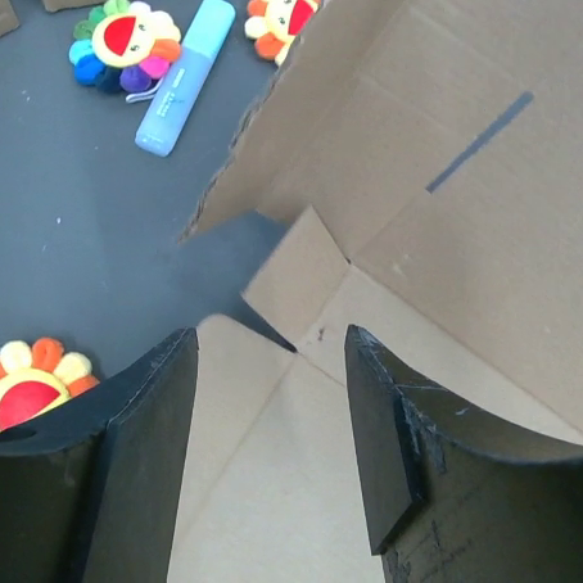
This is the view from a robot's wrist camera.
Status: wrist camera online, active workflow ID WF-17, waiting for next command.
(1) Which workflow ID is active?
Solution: The active workflow ID is WF-17.
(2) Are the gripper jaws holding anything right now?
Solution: No, they're empty.
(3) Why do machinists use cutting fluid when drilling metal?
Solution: It cools and lubricates the cut, so the drill bit lasts longer.
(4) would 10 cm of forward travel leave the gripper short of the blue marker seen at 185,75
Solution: yep
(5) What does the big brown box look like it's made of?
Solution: It looks like corrugated cardboard.
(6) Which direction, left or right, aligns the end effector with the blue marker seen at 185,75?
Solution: left
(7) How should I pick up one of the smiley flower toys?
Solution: Gently, around its soft petals.
